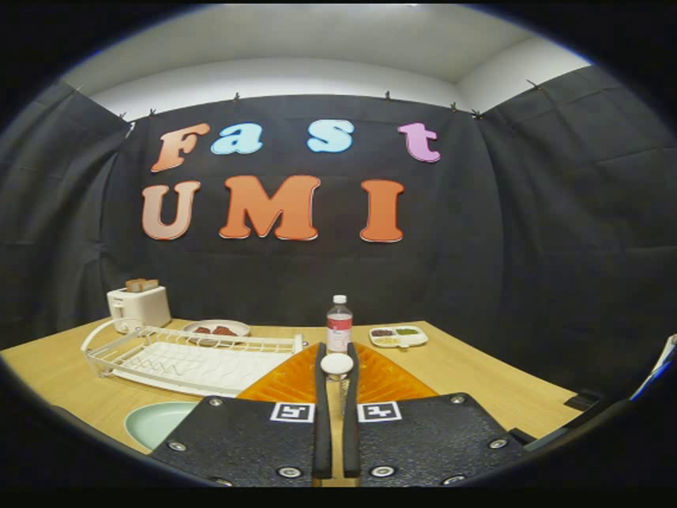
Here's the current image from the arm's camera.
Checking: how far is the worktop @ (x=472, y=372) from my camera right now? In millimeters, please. roughly 434mm
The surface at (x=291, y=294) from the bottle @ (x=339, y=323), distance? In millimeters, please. roughly 327mm
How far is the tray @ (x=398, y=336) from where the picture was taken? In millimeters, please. roughly 693mm
